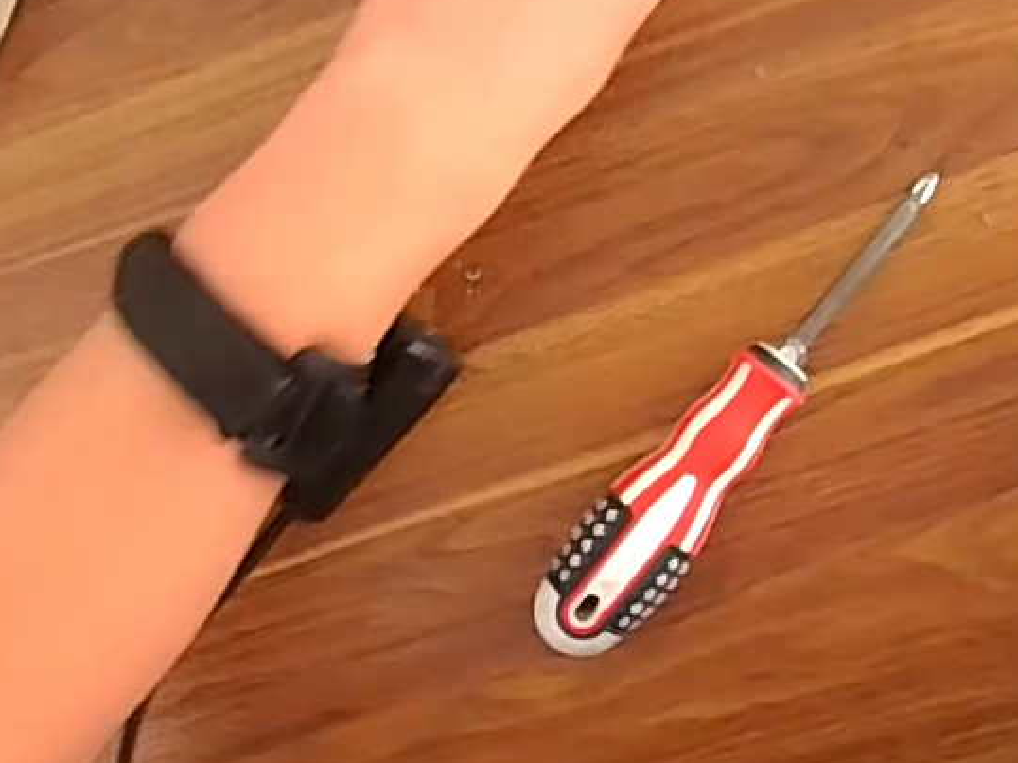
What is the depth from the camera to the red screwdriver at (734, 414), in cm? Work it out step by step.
Edge pixels: (929, 173), (588, 658)
Physical span across the line of sight: about 18.8 cm
Span in pixels = sqrt((929 - 588)^2 + (658 - 173)^2) = 593 px
Focal length: about 1180 px
Depth = focal length * physical span / span in pixels = 1180 * 18.8 / 593 = 37.4 cm
